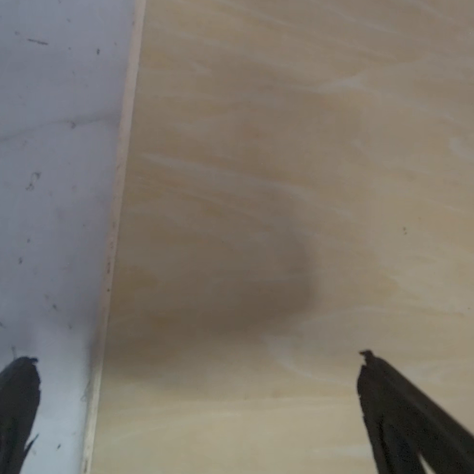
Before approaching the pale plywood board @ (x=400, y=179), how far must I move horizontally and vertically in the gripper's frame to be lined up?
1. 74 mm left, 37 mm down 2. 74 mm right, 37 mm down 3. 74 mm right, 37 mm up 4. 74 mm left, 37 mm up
3
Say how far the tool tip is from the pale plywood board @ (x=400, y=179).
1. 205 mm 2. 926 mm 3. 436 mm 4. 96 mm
4
